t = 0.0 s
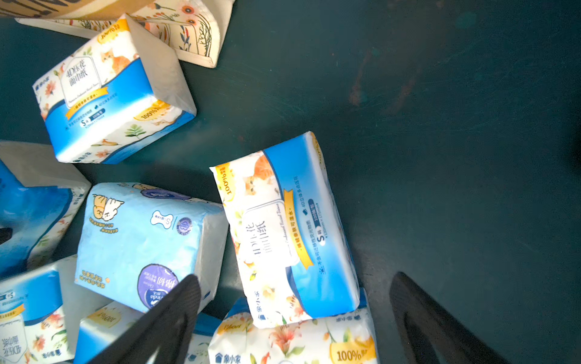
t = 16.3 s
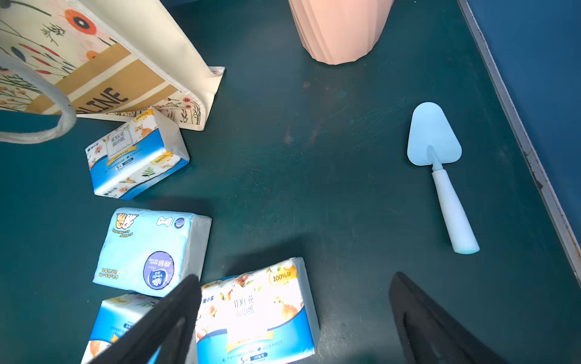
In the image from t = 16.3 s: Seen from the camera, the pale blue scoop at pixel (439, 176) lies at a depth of 29 centimeters.
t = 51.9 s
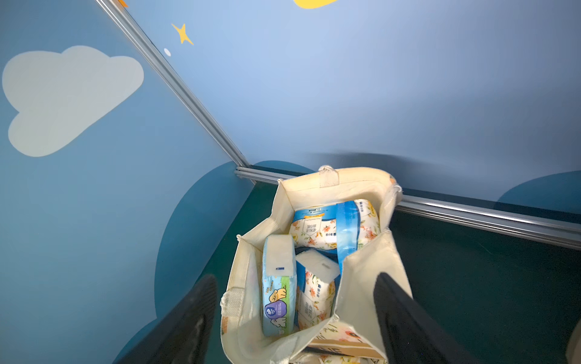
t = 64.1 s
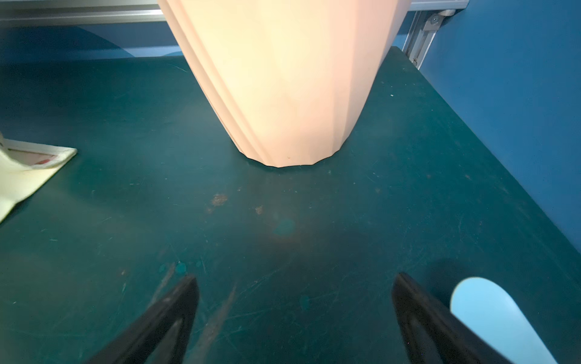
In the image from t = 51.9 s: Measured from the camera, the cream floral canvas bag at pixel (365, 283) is 28 centimeters away.
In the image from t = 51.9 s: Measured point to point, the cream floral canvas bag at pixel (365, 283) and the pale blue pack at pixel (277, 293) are 15 centimeters apart.
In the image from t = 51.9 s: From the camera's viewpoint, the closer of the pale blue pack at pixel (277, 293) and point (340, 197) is the pale blue pack at pixel (277, 293).
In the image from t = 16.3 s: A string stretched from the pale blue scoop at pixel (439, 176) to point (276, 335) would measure 29 centimeters.
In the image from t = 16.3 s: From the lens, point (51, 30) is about 23 centimeters away.
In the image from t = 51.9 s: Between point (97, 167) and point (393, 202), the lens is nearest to point (393, 202).
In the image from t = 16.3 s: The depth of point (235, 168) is 36 centimeters.
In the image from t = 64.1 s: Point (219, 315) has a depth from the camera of 14 centimeters.
